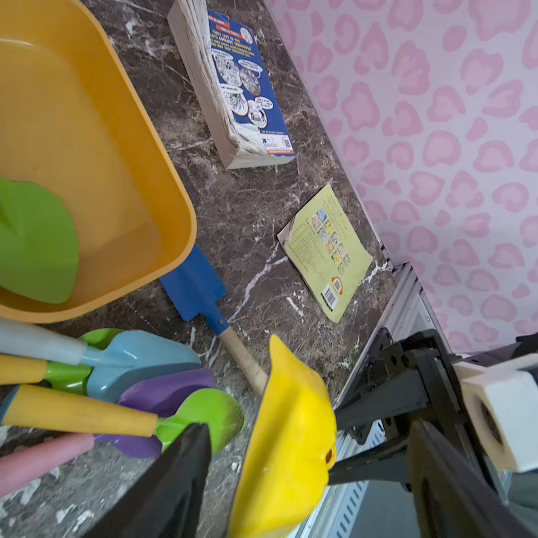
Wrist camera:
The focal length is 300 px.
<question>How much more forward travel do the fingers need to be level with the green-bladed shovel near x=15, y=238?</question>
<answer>0.160 meters.</answer>
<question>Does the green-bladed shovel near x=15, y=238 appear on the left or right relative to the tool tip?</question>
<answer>Left.</answer>
